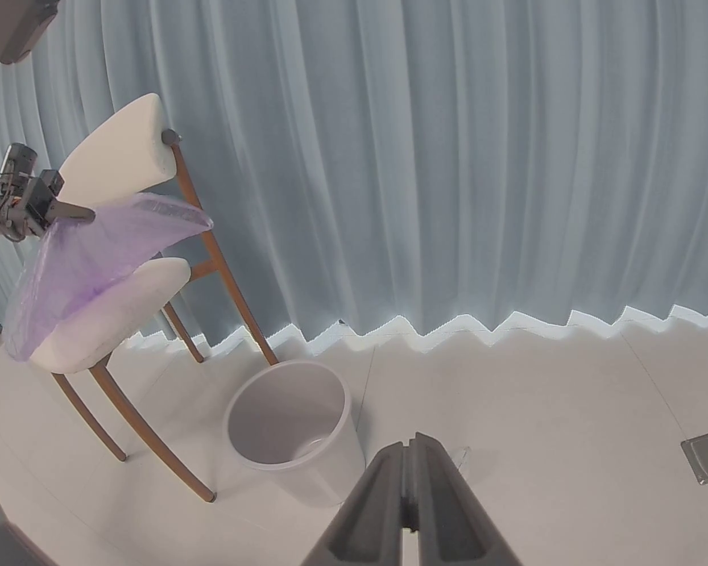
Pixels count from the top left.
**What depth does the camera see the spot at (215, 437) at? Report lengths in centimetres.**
67.3 centimetres

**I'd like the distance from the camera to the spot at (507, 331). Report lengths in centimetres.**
83.2 centimetres

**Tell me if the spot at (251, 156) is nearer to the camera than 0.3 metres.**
nope

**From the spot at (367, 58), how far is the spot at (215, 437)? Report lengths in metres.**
0.961 metres

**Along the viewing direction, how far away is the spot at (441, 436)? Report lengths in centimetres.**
60.1 centimetres

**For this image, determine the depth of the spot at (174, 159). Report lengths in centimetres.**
61.7 centimetres

